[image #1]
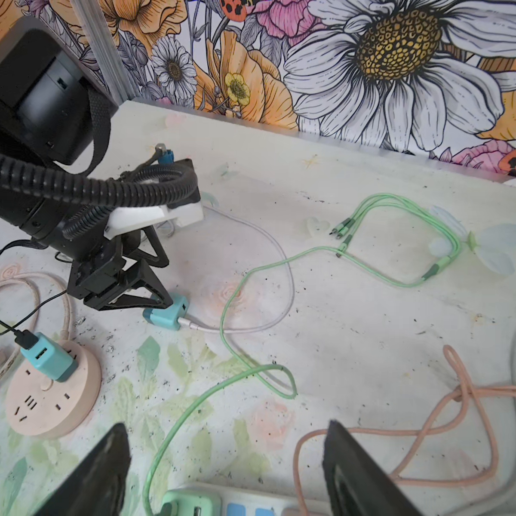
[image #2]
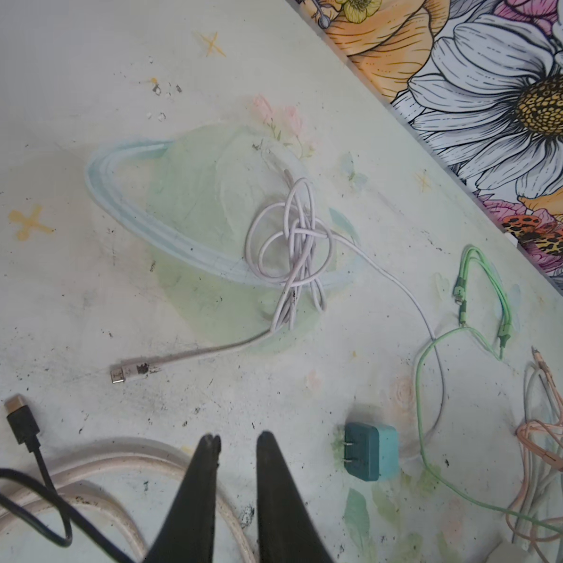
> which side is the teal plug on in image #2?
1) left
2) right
2) right
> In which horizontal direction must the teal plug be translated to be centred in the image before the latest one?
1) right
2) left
1) right
